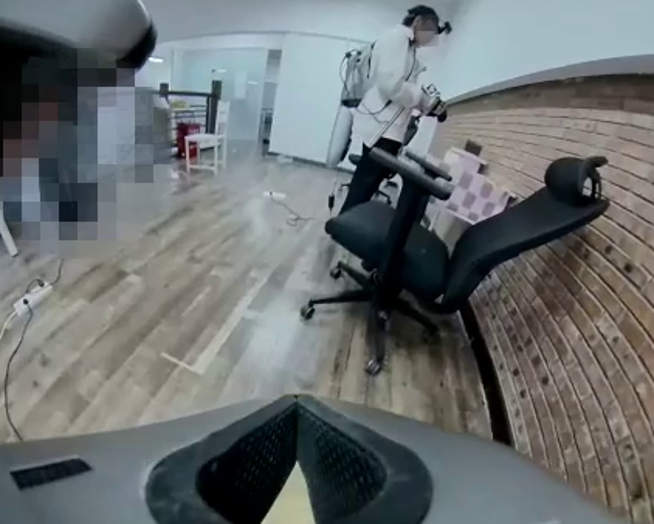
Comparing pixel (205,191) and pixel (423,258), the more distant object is pixel (205,191).
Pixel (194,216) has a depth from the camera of 1.62 meters.
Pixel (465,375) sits 0.98 meters from the camera.
